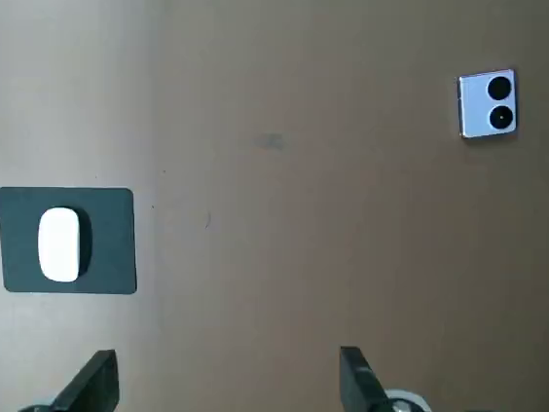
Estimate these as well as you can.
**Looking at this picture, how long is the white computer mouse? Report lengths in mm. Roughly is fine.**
The length of the white computer mouse is about 111 millimetres.

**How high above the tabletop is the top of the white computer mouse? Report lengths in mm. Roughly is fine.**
Measured up from the tabletop, the highest point of the white computer mouse is at 18 millimetres.

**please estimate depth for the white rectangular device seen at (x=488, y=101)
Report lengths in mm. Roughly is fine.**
By my estimate, the white rectangular device seen at (x=488, y=101) is 524 millimetres from the camera.

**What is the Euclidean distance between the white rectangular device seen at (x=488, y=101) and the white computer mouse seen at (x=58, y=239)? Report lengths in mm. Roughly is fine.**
The estimated distance from the white computer mouse seen at (x=58, y=239) to the white rectangular device seen at (x=488, y=101) is 647 millimetres.

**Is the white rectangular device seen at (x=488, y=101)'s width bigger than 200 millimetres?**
no

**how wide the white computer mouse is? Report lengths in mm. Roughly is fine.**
The span of the white computer mouse from edge to edge is 63 millimetres.

